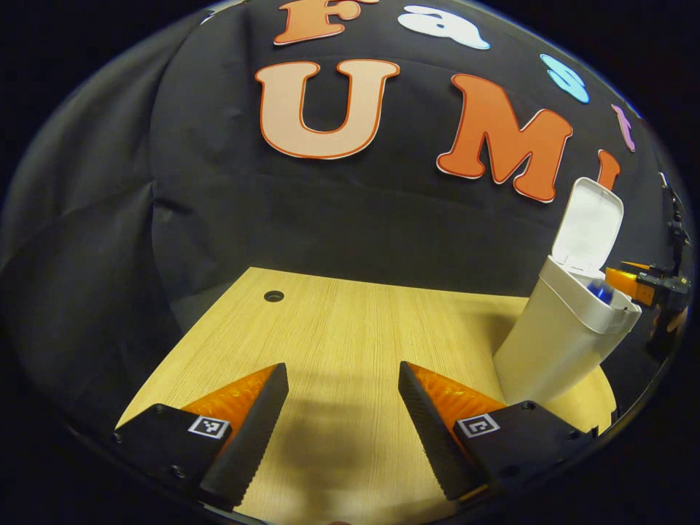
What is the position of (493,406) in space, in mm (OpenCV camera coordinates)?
(70, 78, 75)

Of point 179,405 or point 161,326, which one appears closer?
point 179,405

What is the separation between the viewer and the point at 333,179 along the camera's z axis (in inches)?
22.30

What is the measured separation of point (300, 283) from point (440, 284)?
1.477 feet

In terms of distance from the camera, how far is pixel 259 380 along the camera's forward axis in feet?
0.37

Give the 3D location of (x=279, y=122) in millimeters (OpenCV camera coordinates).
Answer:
(-175, -406, 473)

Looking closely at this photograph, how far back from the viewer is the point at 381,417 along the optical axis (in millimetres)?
322

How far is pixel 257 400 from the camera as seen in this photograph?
0.299 feet

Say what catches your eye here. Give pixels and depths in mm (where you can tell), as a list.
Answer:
- can (600,292)
- pale wood-grain table (343,328): 545 mm

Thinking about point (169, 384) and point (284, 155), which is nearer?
point (169, 384)

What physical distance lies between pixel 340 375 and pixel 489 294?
62.6 cm

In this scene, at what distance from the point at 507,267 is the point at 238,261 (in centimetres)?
90.2

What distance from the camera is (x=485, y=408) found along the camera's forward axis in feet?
0.25

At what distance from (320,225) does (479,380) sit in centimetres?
60.7

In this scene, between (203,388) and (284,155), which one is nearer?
(203,388)

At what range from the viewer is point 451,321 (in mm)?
597

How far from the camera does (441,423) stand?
0.238 feet

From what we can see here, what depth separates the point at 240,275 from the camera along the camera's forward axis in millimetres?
730
